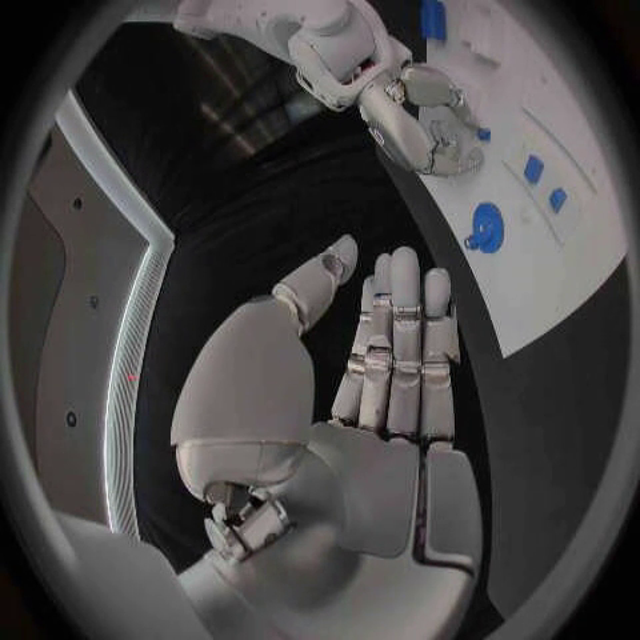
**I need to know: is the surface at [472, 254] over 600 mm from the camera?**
no

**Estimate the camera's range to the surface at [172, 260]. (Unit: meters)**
1.301 m

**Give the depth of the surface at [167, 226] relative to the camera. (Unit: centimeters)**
127.3 cm

